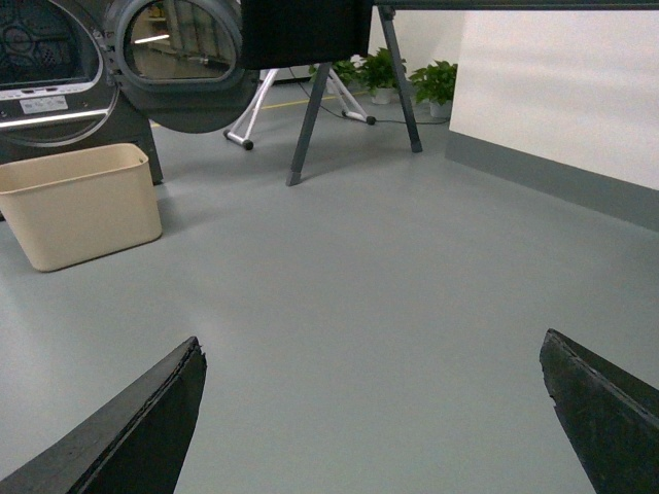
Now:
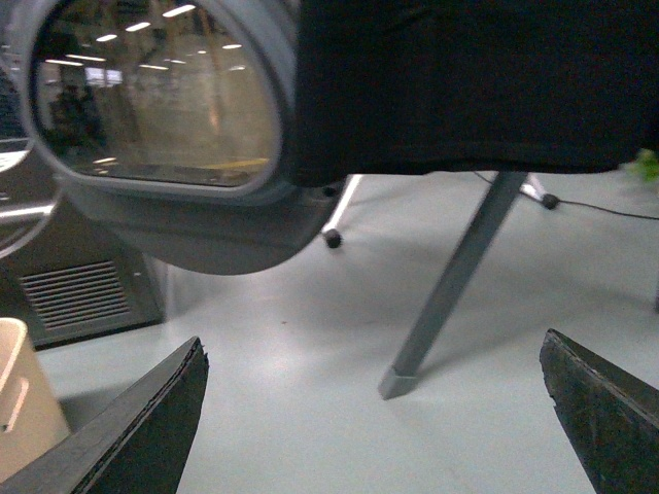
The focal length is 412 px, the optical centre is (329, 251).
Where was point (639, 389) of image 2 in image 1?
on the gripper
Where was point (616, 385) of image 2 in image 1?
on the gripper
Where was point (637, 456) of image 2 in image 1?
on the gripper
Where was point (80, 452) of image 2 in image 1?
on the gripper
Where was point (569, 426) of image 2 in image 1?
on the gripper
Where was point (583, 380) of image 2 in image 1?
on the gripper
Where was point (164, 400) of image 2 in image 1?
on the gripper
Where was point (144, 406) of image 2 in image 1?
on the gripper
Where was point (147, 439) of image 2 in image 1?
on the gripper
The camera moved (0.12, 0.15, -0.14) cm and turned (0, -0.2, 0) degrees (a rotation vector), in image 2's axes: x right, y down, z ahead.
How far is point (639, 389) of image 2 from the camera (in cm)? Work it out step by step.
In image 1: it moves with the camera, so can't triangulate
Depth: about 7.6 cm
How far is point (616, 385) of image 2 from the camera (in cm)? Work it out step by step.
In image 1: it moves with the camera, so can't triangulate
Depth: about 7.7 cm
